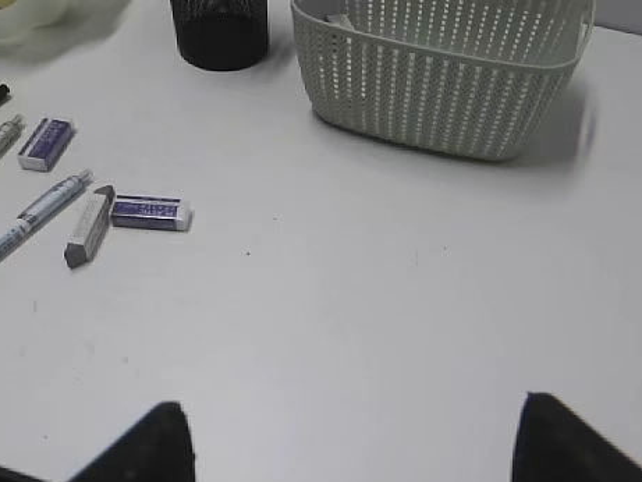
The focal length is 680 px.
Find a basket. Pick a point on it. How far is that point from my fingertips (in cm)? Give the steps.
Where the fingertips would meet: pixel (358, 451), depth ≈ 12.1 cm
Basket: pixel (433, 85), depth ≈ 46.2 cm
Ahead = object depth - fingertip depth = 46.2 - 12.1 = 34.1 cm
Right of the fingertips ≈ 4.7 cm
Down from the fingertips ≈ -17.5 cm
Distance = sqrt(ahead^2 + right^2 + down^2) = sqrt(34.1^2 + 4.7^2 + (-17.5)^2) = 38.6 cm
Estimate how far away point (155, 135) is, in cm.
51.1
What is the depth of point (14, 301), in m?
0.41
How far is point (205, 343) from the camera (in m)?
0.40
